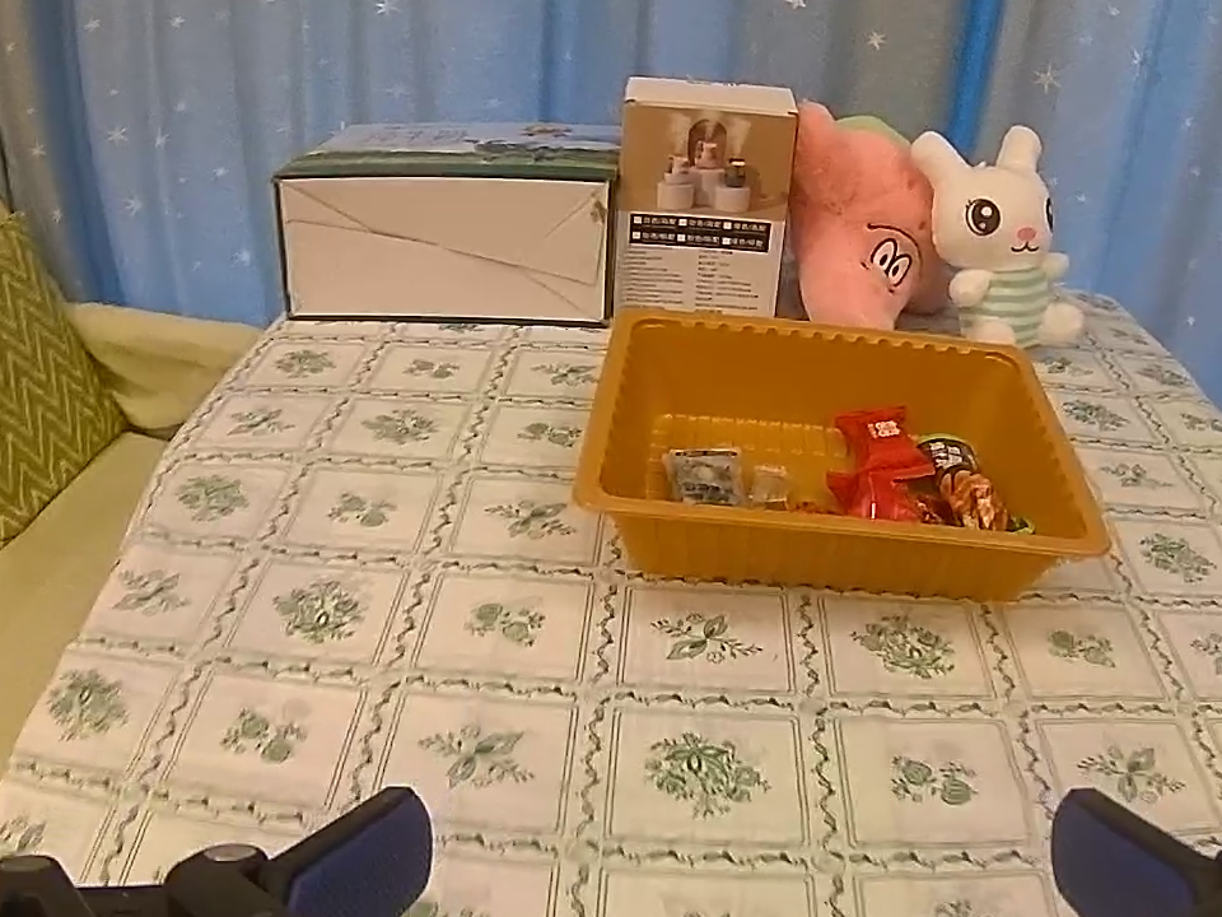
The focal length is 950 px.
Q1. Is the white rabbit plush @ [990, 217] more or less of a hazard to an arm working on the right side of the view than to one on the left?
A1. More

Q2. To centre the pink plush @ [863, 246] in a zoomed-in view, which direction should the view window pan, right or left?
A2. Right

